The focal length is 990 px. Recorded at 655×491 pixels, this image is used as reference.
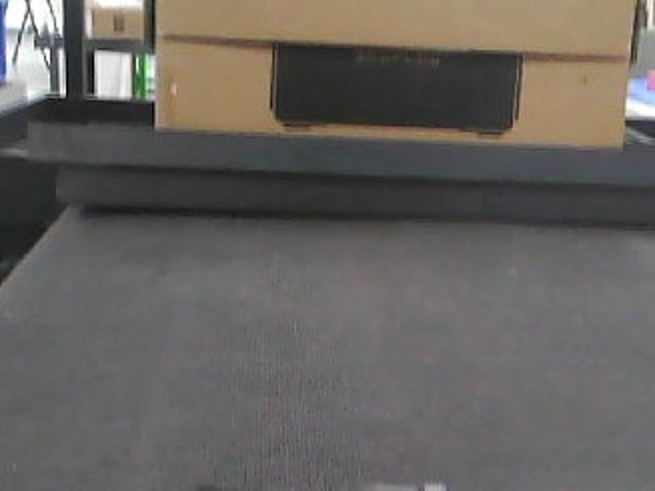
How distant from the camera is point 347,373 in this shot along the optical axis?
1.977 feet

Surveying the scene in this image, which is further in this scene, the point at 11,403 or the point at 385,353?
the point at 385,353

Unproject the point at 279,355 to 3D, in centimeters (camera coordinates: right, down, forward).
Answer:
(-3.1, 7.0, 62.7)

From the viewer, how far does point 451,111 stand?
0.963 m

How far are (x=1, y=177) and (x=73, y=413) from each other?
0.826 metres

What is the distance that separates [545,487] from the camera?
48.1 centimetres

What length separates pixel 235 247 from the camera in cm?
85.7

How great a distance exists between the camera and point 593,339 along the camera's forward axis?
26.80 inches

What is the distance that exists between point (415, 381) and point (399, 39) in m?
0.442

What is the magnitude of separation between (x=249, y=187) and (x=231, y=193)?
0.018m

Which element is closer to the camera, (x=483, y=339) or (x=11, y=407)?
(x=11, y=407)

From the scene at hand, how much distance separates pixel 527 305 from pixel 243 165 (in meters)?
0.321

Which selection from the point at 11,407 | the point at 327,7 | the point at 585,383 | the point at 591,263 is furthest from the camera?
the point at 327,7

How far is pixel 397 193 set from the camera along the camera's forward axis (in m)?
0.957

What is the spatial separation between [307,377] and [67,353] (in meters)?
0.154

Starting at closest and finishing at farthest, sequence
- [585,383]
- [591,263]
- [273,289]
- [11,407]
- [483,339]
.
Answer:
1. [11,407]
2. [585,383]
3. [483,339]
4. [273,289]
5. [591,263]

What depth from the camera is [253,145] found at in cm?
92.7

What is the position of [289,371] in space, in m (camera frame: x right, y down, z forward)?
(-0.023, 0.077, 0.602)

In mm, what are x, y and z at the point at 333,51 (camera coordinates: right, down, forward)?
(5, -184, 942)

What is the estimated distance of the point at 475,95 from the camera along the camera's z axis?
0.962 meters

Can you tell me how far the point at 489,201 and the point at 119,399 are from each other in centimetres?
51.1

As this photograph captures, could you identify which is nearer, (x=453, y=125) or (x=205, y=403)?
(x=205, y=403)

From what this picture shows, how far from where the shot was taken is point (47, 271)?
2.533 feet
